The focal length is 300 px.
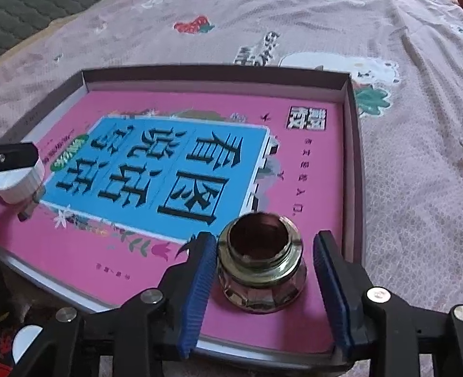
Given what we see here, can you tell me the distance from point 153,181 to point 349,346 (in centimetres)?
16.5

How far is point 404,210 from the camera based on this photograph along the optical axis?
16.3 centimetres

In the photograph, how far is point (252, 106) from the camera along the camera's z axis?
253mm

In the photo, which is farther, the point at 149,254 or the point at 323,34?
the point at 323,34

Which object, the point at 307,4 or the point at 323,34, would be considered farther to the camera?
the point at 307,4

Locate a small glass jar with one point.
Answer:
[262,270]

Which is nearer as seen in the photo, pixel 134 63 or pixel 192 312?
pixel 192 312

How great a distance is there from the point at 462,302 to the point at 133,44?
499 millimetres

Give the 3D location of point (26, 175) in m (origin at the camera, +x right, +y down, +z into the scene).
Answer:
(-0.165, -0.006, 0.195)

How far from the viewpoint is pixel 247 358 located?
0.090 meters

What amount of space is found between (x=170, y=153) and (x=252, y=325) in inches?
5.49

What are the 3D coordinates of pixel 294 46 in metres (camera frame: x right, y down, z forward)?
(0.081, -0.188, 0.355)

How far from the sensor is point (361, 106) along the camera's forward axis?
0.825 ft

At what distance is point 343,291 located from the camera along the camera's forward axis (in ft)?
0.261

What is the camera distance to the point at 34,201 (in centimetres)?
19.8

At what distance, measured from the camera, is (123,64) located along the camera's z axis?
363 millimetres

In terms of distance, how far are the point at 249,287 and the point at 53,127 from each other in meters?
0.272

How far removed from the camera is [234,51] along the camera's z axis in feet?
1.169
